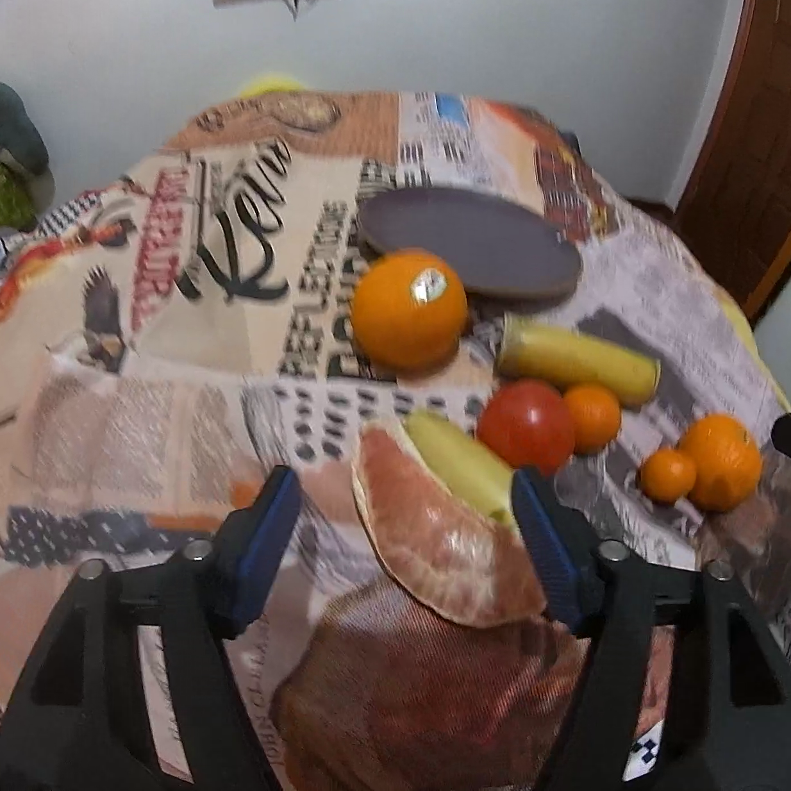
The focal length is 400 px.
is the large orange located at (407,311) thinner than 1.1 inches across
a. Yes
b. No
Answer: b. No
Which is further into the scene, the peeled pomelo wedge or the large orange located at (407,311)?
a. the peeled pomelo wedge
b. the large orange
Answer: b. the large orange
